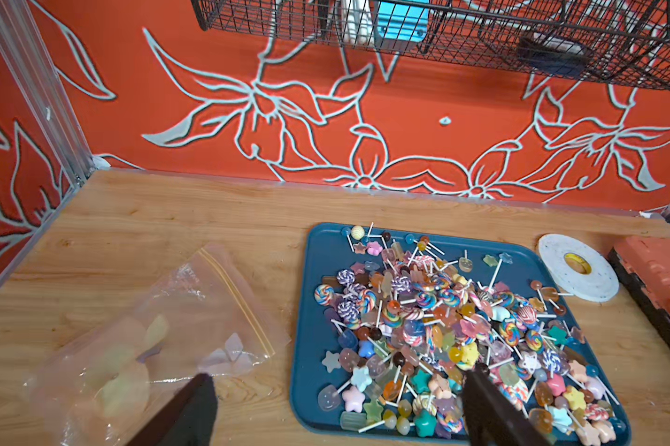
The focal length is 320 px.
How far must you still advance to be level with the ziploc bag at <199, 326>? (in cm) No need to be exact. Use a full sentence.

In the gripper's forward direction, the gap from the tips to the ziploc bag at <199, 326> measures 20 centimetres.

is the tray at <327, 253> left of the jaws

Yes.

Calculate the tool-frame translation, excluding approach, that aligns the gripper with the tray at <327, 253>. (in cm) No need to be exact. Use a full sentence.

The alignment correction needed for the tray at <327, 253> in the gripper's frame is 1 centimetre left and 18 centimetres down.

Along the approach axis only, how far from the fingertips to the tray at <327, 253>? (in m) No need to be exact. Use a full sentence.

The approach-axis offset between the TCP and the tray at <327, 253> is 0.33 metres.

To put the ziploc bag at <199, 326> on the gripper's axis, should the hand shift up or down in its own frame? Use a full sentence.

To aim directly at the ziploc bag at <199, 326>, the end effector must shift, in its own frame, down.

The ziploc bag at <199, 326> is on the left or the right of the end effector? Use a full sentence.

With respect to the fingers, the ziploc bag at <199, 326> is located on the left.

